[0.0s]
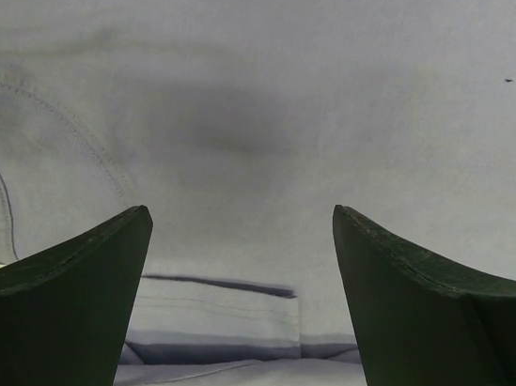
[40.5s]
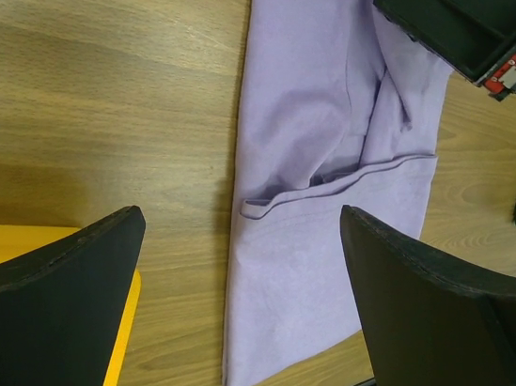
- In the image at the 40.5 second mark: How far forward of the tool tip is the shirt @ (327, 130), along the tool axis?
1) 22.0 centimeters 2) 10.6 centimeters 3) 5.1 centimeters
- 2
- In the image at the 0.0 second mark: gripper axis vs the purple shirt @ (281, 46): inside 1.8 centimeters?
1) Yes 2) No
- 2
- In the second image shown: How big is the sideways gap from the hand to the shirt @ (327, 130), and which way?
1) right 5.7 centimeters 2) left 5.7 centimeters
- 1
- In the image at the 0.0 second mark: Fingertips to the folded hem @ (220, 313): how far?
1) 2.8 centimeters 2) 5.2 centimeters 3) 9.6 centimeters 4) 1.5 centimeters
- 3
